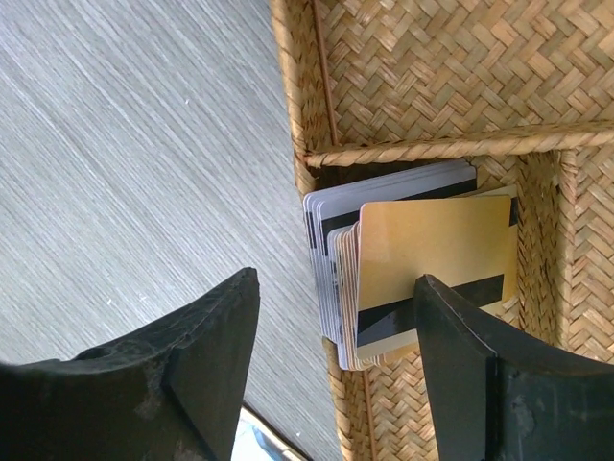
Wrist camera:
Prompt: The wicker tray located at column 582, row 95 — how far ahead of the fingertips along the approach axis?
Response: 73 millimetres

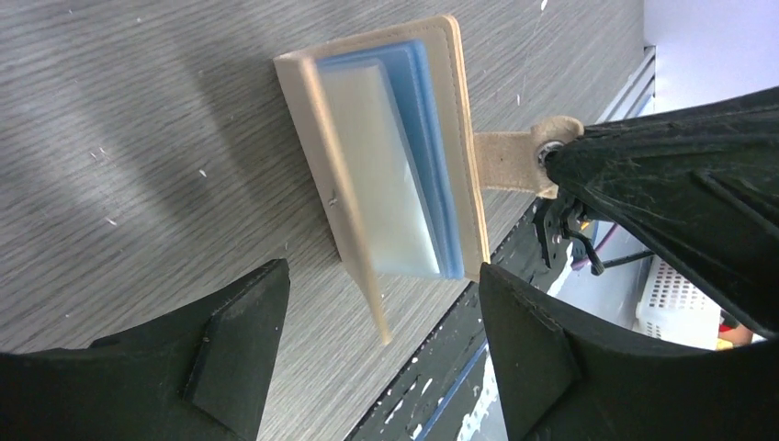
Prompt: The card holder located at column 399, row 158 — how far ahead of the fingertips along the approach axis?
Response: 30 millimetres

